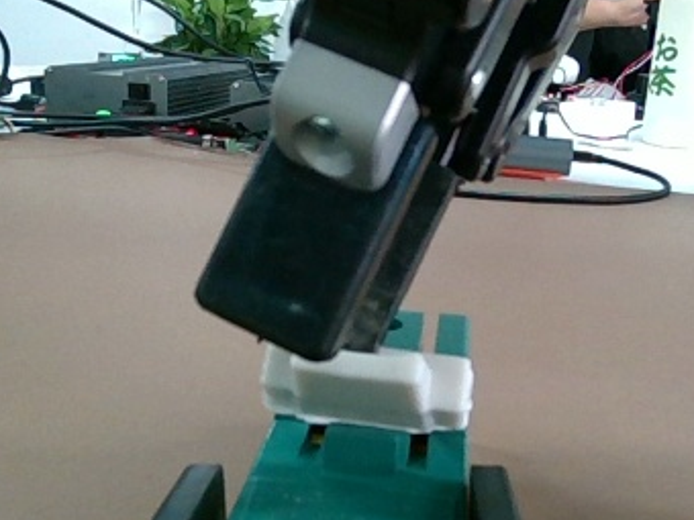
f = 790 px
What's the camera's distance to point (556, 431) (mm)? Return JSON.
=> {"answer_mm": 242}
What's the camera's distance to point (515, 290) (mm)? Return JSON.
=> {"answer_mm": 366}
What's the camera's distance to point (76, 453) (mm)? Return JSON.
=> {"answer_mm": 223}
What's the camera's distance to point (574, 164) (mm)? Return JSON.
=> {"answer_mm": 690}
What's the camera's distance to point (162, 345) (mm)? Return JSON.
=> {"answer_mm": 293}
